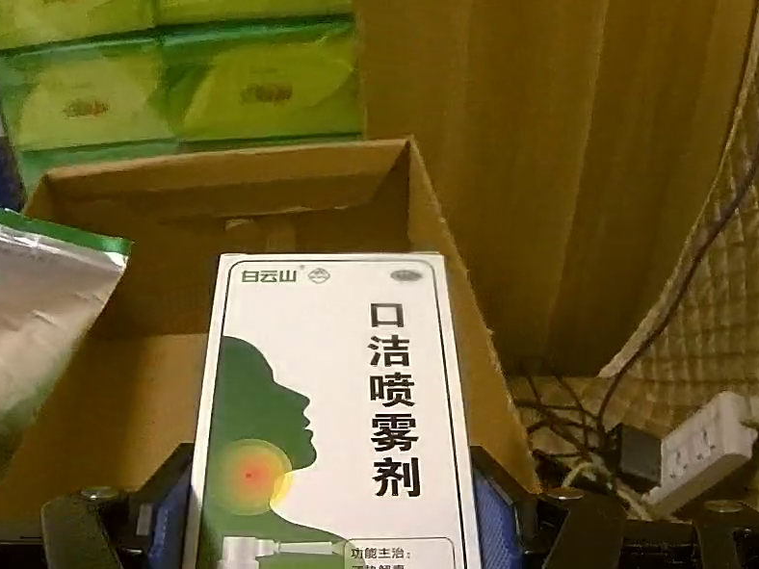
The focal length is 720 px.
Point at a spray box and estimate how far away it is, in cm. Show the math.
Pixel: (334, 524)
Opposite edges: (194, 464), (469, 466)
Size in the image = sqrt((469 - 194)^2 + (466 - 464)^2) = 275 px
Physical size: about 4.9 cm
Distance = focal length * physical size / size in the image = 720 * 4.9 / 275 = 12.8 cm
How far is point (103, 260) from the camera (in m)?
0.201
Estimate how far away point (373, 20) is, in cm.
68.9
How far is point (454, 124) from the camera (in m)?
0.770
